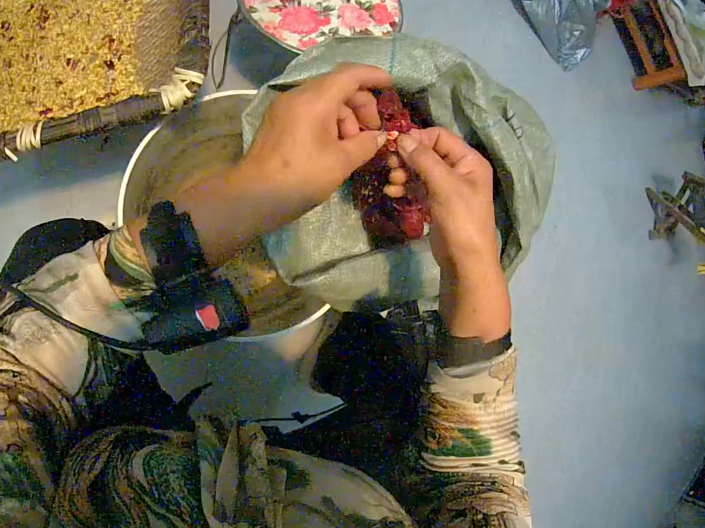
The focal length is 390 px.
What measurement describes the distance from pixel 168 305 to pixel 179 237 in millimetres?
45

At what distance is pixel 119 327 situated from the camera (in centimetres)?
21.4

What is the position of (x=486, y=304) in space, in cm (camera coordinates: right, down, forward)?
(10.8, 3.1, 29.6)

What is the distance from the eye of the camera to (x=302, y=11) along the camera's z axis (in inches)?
20.23

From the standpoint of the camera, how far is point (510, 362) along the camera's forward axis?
0.997 ft

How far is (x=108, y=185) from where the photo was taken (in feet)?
1.172

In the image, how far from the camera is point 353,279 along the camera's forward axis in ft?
1.340

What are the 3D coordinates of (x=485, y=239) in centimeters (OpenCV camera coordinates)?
(10.3, -2.0, 28.8)

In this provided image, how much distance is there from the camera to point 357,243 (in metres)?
0.461

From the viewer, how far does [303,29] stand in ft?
1.692

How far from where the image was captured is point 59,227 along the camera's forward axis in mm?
291

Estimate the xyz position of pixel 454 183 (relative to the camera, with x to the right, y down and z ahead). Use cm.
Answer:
(7.7, -6.1, 28.2)

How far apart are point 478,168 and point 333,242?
0.208m

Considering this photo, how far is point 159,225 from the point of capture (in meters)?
0.228

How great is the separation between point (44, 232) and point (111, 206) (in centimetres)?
8.9
